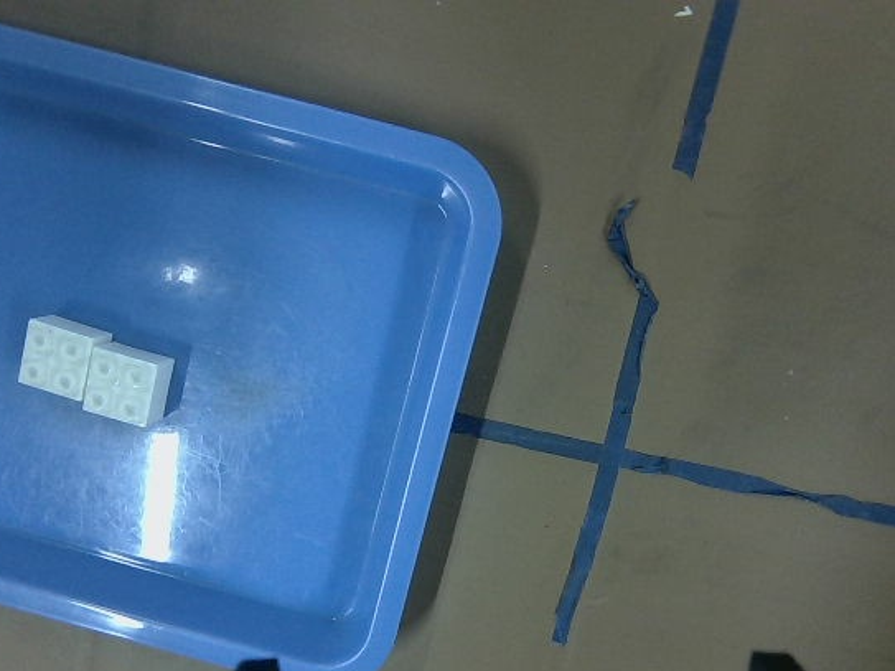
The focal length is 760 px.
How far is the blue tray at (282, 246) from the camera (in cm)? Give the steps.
True span ≈ 26.4 cm
Edge pixels: (81, 623), (221, 82)
Span in pixels = sqrt((221 - 81)^2 + (623 - 82)^2) = 559 px
Distance = focal length * true span / span in pixels = 760 * 26.4 / 559 = 35.9 cm
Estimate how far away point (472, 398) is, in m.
0.367
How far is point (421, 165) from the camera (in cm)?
31.8
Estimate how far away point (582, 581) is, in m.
0.381
